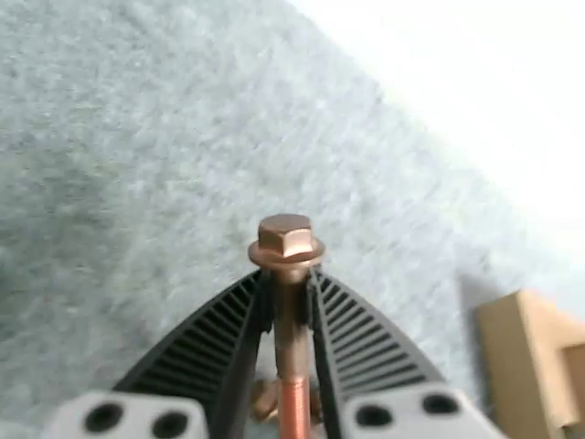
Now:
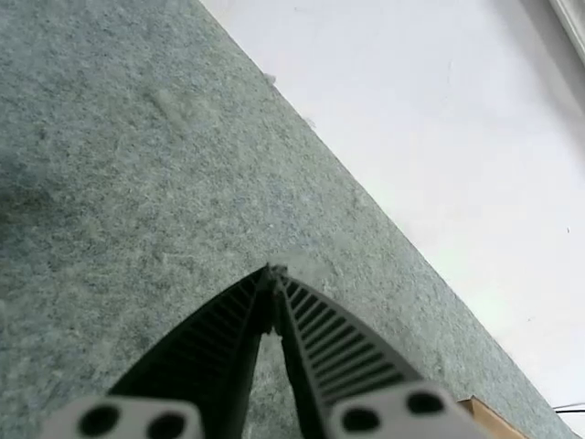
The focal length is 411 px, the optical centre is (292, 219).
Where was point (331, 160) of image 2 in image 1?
[343, 60]
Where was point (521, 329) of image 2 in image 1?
[574, 211]
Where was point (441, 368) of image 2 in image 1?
[485, 264]
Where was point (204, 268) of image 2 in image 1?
[215, 192]
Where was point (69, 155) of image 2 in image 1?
[45, 92]
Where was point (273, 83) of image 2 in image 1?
out of view
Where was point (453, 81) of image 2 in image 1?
out of view
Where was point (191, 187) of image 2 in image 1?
[187, 110]
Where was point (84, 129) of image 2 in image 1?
[57, 62]
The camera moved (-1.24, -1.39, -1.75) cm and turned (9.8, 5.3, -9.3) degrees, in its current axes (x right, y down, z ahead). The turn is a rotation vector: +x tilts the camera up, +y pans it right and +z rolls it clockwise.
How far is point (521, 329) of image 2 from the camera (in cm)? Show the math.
Same point in image 1: (574, 211)
Lens distortion: small
Without the rotation = (574, 211) rotated by (-9.8, -5.3, 9.3) degrees = (518, 321)
Shift in y = 321 - 329 = -8 px, too small to triangulate
Estimated depth ≈ 56.4 cm
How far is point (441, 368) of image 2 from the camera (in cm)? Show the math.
Same point in image 1: (485, 264)
Lens distortion: small
Without the rotation = (485, 264) rotated by (-9.8, -5.3, 9.3) degrees = (432, 362)
Shift in x = 432 - 441 = -9 px, too small to triangulate
Estimated depth ≈ 41.6 cm
